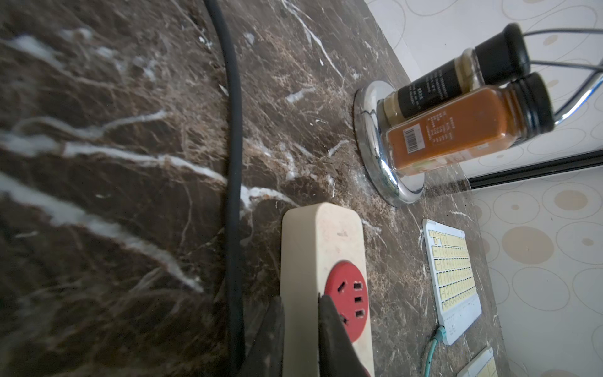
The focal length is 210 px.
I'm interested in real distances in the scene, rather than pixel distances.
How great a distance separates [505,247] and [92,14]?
37.85 inches

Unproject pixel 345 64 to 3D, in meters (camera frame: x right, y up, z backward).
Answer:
(0.054, 0.133, -0.243)

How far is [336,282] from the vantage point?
10.6 cm

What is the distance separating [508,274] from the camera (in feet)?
2.075

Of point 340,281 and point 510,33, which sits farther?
point 510,33

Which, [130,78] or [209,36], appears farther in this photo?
[209,36]

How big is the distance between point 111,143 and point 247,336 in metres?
0.098

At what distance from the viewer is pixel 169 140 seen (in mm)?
96

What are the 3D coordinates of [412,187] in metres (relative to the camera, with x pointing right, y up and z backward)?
(0.135, 0.001, -0.250)

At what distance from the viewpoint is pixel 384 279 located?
200 millimetres

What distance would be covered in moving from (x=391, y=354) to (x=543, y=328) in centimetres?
70.4

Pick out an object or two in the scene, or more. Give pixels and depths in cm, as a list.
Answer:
- power strip (321, 235): 10.8 cm

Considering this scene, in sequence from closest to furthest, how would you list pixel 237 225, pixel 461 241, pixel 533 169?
1. pixel 237 225
2. pixel 461 241
3. pixel 533 169

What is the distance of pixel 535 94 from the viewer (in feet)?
0.465

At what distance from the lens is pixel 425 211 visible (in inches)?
12.95

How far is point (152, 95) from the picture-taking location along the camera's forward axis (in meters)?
0.095

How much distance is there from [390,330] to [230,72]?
22.8cm

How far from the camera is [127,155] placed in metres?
0.084
